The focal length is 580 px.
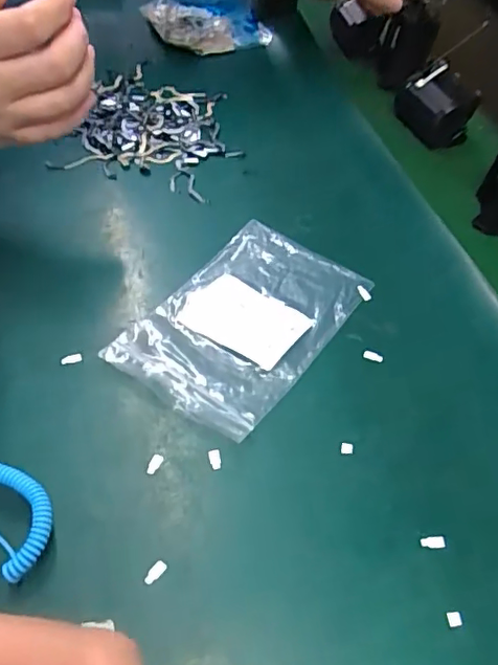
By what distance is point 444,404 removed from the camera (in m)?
0.33

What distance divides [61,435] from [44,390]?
0.108 ft

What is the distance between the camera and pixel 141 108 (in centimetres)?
50.3

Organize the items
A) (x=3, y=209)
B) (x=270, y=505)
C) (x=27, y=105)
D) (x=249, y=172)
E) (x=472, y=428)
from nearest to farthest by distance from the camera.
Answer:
(x=270, y=505)
(x=472, y=428)
(x=27, y=105)
(x=3, y=209)
(x=249, y=172)

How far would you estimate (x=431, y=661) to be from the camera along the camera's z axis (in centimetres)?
24.2

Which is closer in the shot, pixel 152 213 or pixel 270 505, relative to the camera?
pixel 270 505

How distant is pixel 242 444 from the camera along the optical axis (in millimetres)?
303

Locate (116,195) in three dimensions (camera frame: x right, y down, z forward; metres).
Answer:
(-0.098, -0.101, 0.440)

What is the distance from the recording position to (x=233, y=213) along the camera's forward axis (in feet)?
1.42

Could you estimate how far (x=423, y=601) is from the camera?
0.26m

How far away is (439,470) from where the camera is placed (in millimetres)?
304

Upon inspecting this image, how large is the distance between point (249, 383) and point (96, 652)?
0.688 ft

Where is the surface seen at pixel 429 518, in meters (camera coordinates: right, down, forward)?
(0.090, 0.093, 0.284)

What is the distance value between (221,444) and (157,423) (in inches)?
1.45

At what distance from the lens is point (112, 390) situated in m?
0.32

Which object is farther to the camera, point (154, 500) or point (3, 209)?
point (3, 209)

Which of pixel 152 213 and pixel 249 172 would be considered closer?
pixel 152 213

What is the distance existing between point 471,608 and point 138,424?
185 millimetres

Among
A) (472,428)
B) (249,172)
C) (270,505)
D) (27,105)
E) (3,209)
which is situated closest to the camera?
(270,505)

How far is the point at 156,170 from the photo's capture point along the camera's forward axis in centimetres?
46.1

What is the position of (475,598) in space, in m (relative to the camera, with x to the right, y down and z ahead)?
(0.104, 0.122, 0.260)

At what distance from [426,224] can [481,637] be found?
0.28 metres

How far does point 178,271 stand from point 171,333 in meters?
0.05
